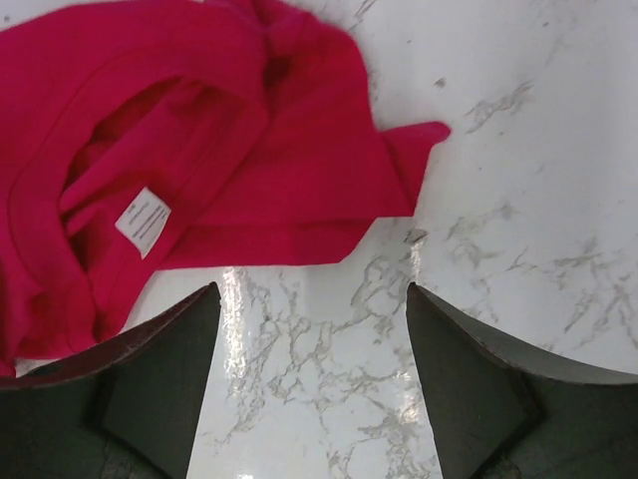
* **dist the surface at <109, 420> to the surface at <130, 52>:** 17.8 cm
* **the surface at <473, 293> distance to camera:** 21.6 cm
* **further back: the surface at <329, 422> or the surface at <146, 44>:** the surface at <329, 422>
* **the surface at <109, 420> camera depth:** 7.1 cm
